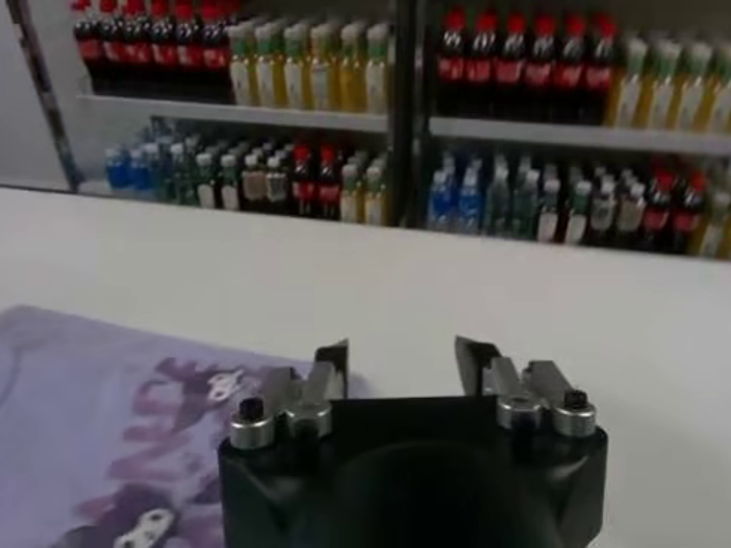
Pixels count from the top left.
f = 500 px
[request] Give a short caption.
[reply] A black gripper faces a white table with a printed lavender cloth, with shelves of bottled drinks behind.
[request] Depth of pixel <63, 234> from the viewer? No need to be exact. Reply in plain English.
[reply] It's about 55 centimetres away.
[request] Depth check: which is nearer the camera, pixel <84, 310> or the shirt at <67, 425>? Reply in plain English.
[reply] The shirt at <67, 425> is closest.
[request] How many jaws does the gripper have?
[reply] The gripper has two jaws.
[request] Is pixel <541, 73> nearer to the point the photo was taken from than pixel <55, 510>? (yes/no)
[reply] No
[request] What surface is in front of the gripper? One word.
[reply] Table
